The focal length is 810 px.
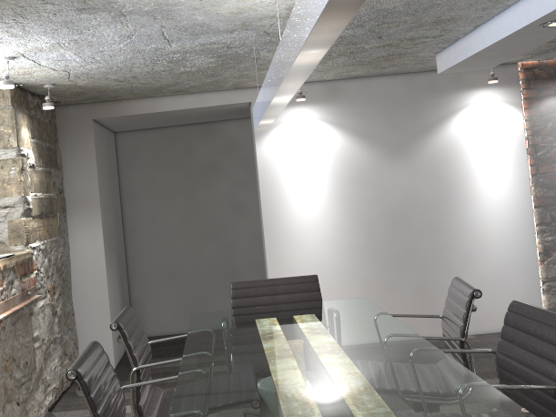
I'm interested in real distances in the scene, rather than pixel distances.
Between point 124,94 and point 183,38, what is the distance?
2024 millimetres

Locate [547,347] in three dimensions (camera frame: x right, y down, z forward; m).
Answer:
(0.84, 0.43, 2.62)

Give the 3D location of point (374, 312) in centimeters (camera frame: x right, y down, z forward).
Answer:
(44, 47, 375)

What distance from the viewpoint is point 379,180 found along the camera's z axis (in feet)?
21.6

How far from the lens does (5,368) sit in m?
4.33

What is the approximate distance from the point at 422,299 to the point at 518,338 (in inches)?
150

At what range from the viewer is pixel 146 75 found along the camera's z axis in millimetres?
5300

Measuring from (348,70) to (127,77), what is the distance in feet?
5.66

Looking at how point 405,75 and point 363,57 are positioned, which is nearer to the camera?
point 363,57

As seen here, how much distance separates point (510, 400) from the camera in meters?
2.17

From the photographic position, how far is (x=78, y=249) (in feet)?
21.0

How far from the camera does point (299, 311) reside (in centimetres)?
396

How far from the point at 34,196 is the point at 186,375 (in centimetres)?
294

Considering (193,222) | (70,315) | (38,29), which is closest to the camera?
(38,29)

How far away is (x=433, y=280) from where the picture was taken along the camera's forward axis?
6629 millimetres

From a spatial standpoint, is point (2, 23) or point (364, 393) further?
point (2, 23)

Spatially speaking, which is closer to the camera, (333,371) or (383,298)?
(333,371)

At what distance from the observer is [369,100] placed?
21.5 ft

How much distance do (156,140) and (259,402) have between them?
5.71 metres

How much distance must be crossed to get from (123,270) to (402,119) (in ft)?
9.63

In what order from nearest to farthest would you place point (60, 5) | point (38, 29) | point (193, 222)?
1. point (60, 5)
2. point (38, 29)
3. point (193, 222)

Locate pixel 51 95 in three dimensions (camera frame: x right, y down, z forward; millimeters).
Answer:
(-1660, -830, 5792)

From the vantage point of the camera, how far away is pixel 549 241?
253 inches
